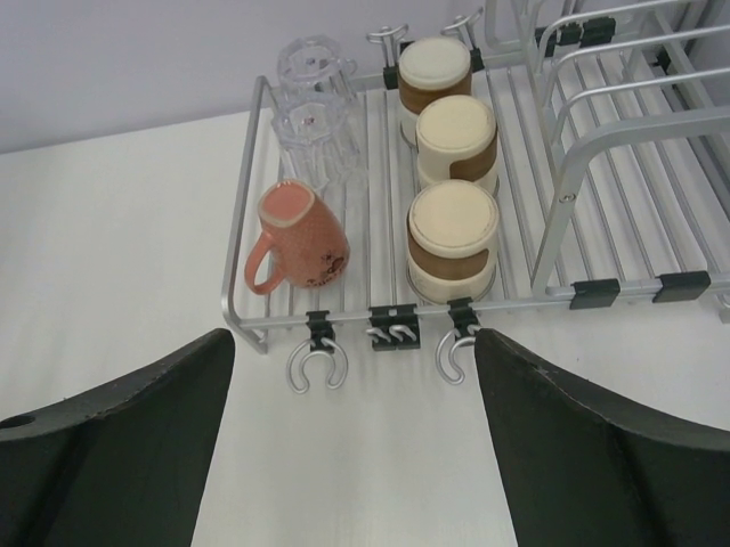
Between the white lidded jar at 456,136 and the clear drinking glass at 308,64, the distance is 175 mm.
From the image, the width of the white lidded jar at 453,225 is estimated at 66 mm.
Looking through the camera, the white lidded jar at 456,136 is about 357 mm away.
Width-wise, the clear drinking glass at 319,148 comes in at 65 mm.
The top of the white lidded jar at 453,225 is 126 mm above the table.
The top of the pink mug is 132 mm above the table.
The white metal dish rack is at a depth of 469 mm.
